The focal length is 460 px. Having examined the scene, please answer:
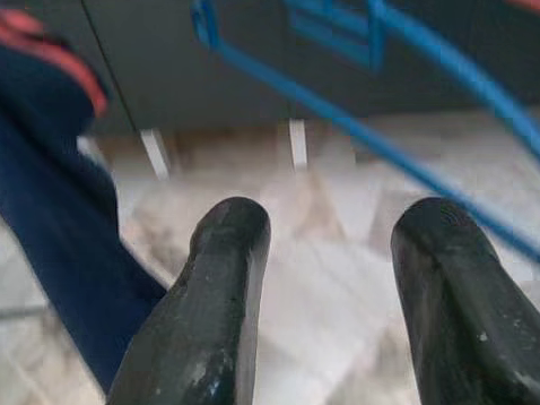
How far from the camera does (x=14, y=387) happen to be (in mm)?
902

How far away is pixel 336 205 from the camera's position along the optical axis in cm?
111.6

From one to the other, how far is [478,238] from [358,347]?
2.724ft

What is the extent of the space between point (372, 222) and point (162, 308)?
102.2cm

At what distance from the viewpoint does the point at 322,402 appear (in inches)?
31.54

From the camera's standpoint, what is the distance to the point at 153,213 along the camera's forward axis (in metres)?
1.188

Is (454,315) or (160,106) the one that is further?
(160,106)

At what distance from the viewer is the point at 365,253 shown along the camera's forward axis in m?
1.001

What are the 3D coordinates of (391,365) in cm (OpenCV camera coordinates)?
(22.4, 30.0, 82.6)

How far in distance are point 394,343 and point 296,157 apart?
1.815ft

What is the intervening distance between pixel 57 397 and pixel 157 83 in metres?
0.641

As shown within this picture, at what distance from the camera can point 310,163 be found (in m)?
1.239

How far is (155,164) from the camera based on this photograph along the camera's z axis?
4.150 feet

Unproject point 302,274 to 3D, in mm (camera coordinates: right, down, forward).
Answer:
(72, 155, 989)

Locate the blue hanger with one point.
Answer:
(409, 130)

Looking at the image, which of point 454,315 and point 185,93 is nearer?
point 454,315

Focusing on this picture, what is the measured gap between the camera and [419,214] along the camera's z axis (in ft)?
0.318

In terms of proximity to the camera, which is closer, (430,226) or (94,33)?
(430,226)
